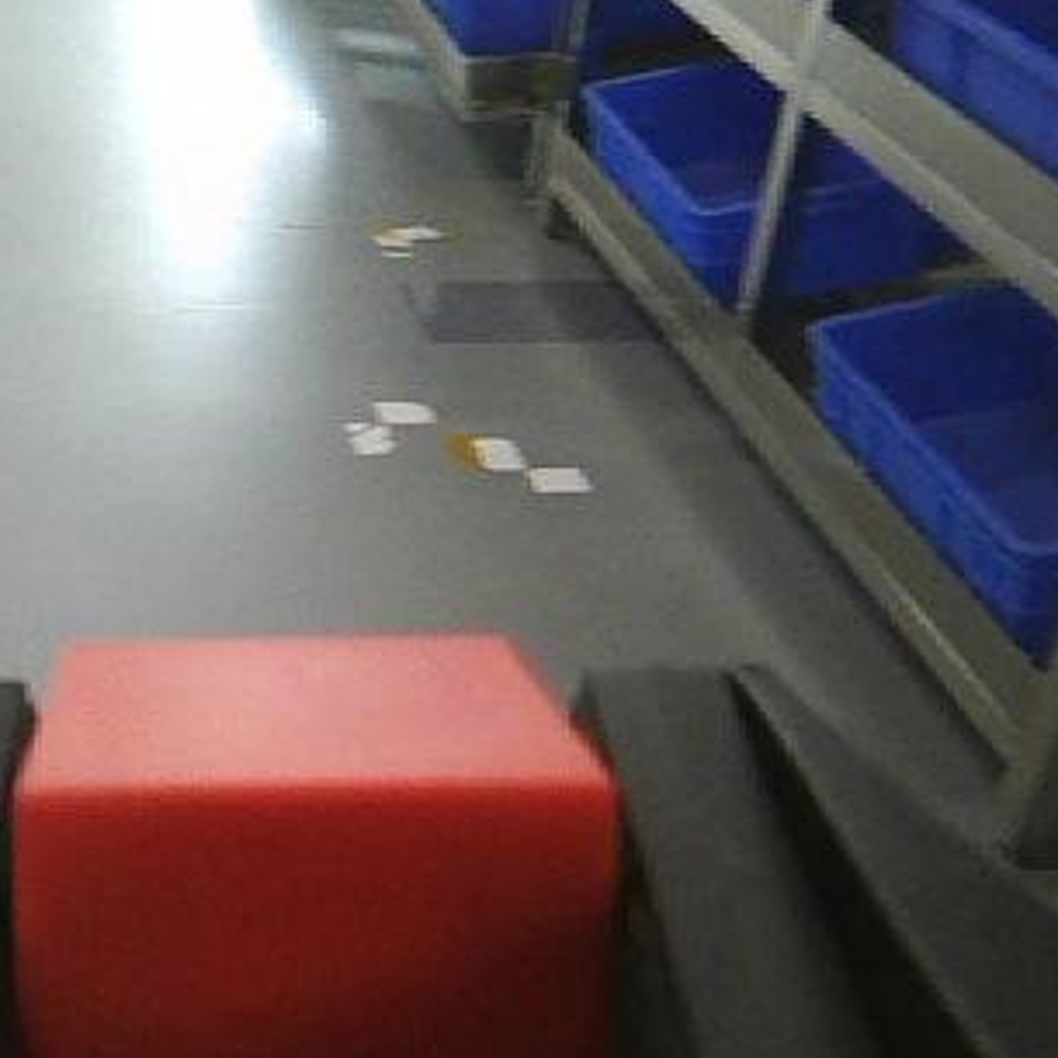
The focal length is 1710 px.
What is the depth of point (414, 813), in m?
0.09
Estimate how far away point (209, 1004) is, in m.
0.09
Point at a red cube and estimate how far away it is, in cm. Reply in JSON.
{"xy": [317, 865], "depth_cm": 9.2}
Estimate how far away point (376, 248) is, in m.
2.54
